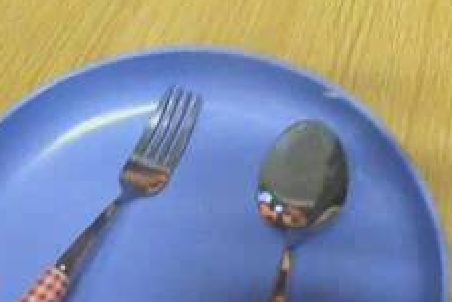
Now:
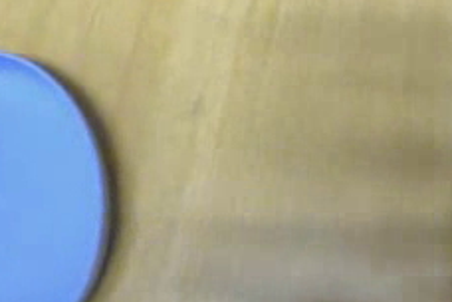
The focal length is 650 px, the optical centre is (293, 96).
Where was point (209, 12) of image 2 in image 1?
out of view
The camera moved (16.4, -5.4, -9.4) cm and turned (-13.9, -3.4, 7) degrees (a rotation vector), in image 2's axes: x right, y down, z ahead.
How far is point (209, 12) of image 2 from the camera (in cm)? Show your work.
In image 1: out of view, so can't triangulate
Estimated depth: about 37.8 cm
